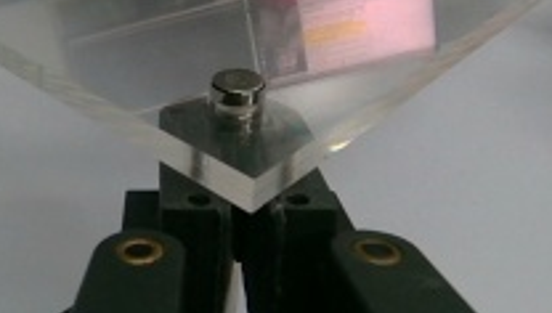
Please report the distance between the lens and the surface at (322, 306). Roughly is fine.

~0.08 m

the depth at the surface at (460, 242)? Roughly is fine.

~0.20 m

i need the depth for the surface at (59, 104)
Roughly is fine.

~0.18 m

Depth check: which is nearer the camera, the surface at (473, 102) or the surface at (388, 149)?

the surface at (388, 149)

Let me know the depth of the surface at (510, 301). Roughly is fine.

~0.19 m

Camera distance of the surface at (179, 224)? Roughly is fine.

~0.08 m

